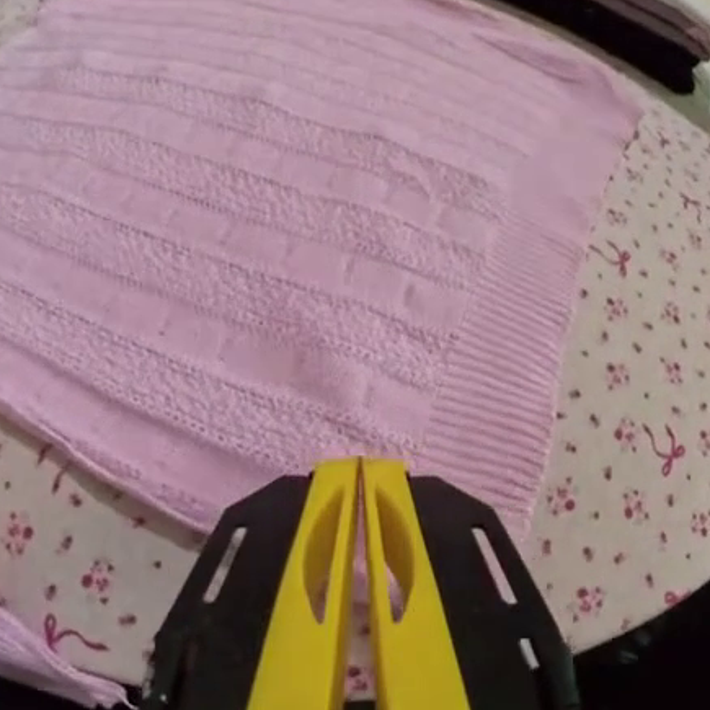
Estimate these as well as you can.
[request] please estimate depth for the surface at <482, 181>
[reply] about 29.6 cm
[request] please estimate depth for the surface at <438, 611>
[reply] about 6.9 cm
[request] please estimate depth for the surface at <160, 275>
[reply] about 23.5 cm
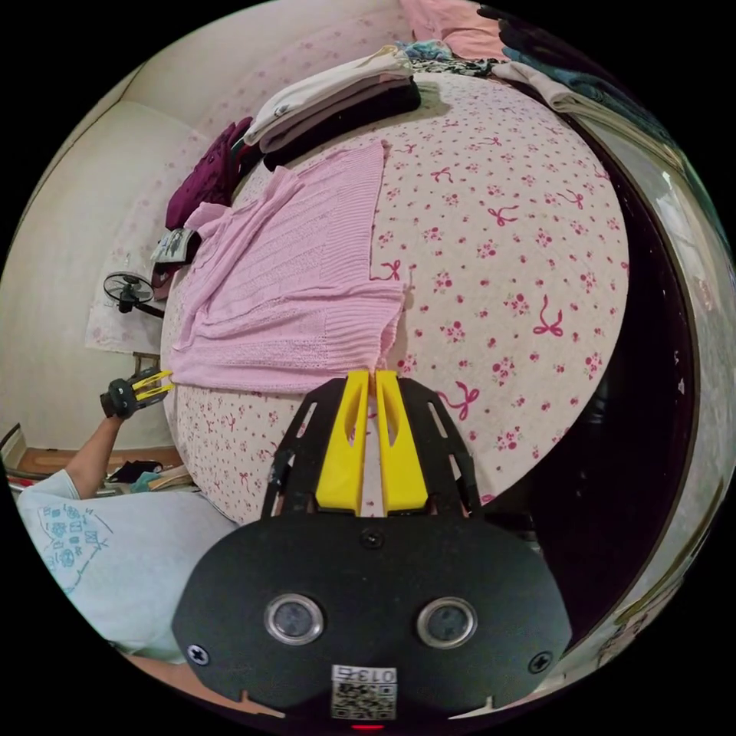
[request] please estimate depth for the surface at <225, 433>
[reply] about 31.0 cm
[request] please estimate depth for the surface at <194, 277>
[reply] about 48.7 cm
[request] please estimate depth for the surface at <445, 261>
[reply] about 17.3 cm
